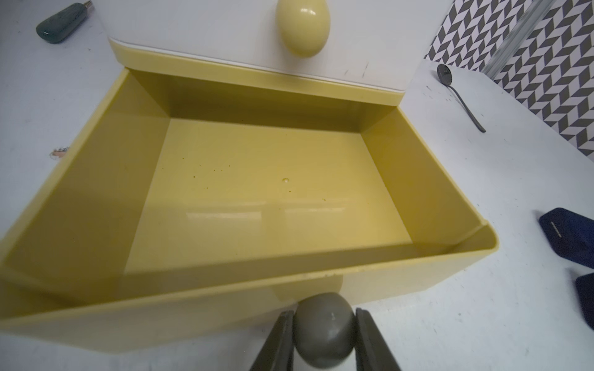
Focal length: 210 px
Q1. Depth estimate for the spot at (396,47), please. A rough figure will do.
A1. 14 cm

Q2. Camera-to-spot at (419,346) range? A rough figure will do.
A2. 14 cm

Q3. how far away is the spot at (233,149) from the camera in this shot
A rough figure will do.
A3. 17 cm

